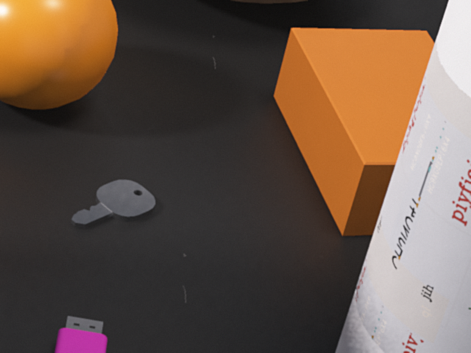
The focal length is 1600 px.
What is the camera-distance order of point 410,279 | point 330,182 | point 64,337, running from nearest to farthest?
point 410,279 < point 64,337 < point 330,182

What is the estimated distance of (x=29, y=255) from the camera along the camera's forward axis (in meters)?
0.657

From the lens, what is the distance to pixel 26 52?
27.43 inches

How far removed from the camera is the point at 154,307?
25.48 inches

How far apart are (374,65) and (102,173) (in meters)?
0.140

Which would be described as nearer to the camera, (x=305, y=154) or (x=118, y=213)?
(x=118, y=213)

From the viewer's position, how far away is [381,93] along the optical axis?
0.732 meters

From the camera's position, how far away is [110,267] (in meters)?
0.661

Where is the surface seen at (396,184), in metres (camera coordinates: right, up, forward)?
(0.058, -0.003, 0.576)

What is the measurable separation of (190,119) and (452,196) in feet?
0.781

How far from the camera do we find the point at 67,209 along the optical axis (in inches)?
27.00

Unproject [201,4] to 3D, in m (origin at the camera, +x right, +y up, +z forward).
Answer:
(-0.018, 0.091, 0.846)

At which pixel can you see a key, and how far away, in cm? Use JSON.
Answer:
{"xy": [117, 204], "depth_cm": 69.1}

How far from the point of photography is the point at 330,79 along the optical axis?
734 mm

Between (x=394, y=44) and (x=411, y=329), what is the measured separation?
227 millimetres

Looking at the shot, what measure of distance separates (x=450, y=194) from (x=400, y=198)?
29 millimetres

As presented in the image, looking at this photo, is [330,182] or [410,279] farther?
[330,182]

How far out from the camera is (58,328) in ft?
2.054
